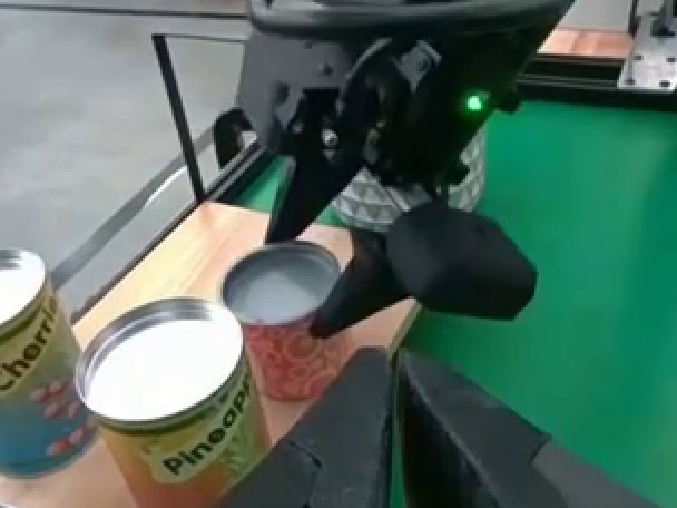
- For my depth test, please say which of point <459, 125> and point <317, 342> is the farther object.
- point <317, 342>
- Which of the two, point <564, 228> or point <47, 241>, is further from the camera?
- point <47, 241>
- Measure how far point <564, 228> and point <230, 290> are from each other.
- 29.0 cm
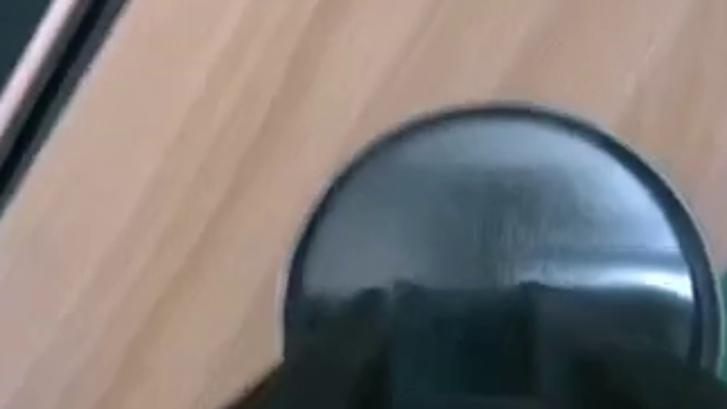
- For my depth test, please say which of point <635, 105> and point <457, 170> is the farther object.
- point <635, 105>
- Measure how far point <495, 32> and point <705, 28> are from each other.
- 5.6 cm
